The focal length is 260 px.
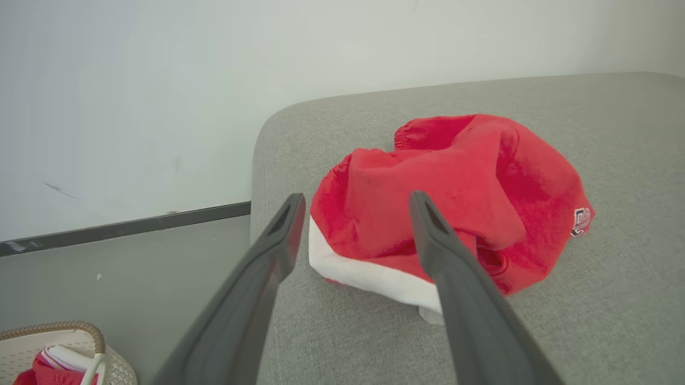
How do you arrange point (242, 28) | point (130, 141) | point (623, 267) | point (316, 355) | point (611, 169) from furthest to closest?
point (130, 141), point (242, 28), point (611, 169), point (623, 267), point (316, 355)

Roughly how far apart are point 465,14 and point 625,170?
0.341m

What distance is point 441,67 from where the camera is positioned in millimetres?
490

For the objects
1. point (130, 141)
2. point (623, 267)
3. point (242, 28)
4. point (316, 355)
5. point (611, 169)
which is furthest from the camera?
point (130, 141)

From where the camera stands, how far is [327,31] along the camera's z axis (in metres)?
0.418

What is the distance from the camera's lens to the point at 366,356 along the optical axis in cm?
16.1

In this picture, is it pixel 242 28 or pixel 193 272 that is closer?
pixel 242 28

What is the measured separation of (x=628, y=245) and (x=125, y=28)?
26.05 inches

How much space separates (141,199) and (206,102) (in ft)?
1.026

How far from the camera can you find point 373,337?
168mm

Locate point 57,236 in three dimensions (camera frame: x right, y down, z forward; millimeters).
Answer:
(-707, 59, 612)

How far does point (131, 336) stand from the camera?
1.533ft

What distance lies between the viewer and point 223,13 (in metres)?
0.379

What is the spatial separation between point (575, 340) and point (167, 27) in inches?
23.27

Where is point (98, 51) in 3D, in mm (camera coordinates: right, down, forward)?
(-380, -247, 382)

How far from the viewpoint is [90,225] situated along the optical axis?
627mm

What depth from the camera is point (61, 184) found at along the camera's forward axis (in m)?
0.533

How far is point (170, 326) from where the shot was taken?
486 millimetres

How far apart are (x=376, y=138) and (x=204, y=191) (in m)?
0.485

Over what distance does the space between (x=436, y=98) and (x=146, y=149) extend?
0.547 metres

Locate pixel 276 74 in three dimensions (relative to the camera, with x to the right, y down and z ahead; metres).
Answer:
(-0.118, -0.239, 0.453)

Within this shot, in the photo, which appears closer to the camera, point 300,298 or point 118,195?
point 300,298

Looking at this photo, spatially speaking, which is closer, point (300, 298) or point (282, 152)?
point (300, 298)
